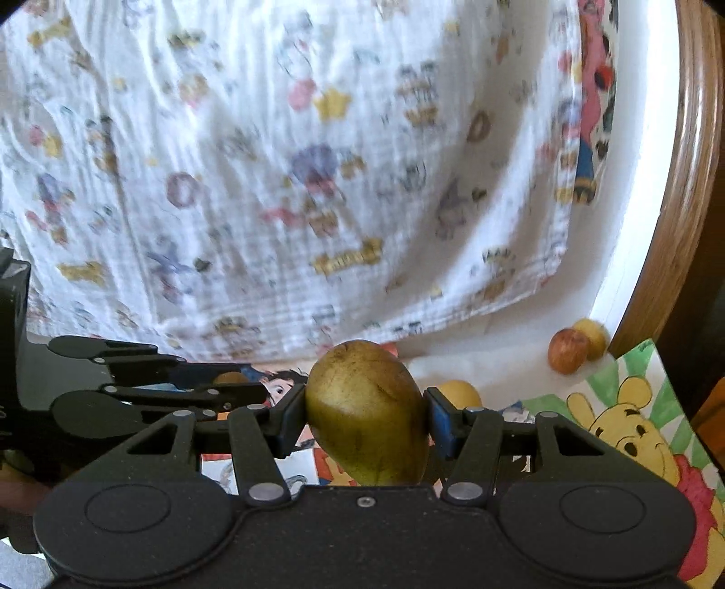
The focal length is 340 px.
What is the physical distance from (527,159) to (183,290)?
15.25 inches

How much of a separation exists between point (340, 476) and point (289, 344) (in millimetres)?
157

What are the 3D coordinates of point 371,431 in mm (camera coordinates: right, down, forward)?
(2, 40, 111)

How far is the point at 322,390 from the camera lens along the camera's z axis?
0.121 meters

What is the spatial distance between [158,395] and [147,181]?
0.216 metres

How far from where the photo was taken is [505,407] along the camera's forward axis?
0.390 metres

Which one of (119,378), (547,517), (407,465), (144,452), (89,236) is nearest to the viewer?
(547,517)

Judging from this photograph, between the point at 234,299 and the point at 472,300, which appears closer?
the point at 234,299

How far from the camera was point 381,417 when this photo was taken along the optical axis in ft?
0.367

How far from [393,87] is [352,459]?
277 mm

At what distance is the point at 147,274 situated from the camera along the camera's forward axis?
29.7cm

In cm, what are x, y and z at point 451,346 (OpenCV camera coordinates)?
(12.0, 4.7, 46.4)

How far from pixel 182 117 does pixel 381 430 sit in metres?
0.288

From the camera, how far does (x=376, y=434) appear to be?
111 mm

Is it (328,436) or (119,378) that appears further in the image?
(119,378)

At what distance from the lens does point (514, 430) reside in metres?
0.088

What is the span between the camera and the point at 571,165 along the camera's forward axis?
1.034ft

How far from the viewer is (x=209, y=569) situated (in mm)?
35

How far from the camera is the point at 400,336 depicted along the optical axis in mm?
405

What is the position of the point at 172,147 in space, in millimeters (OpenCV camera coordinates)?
(-169, -145, 237)

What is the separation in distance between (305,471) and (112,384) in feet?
0.681

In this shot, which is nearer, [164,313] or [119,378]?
[119,378]

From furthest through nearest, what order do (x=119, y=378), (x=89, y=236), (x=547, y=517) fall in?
(x=89, y=236)
(x=119, y=378)
(x=547, y=517)
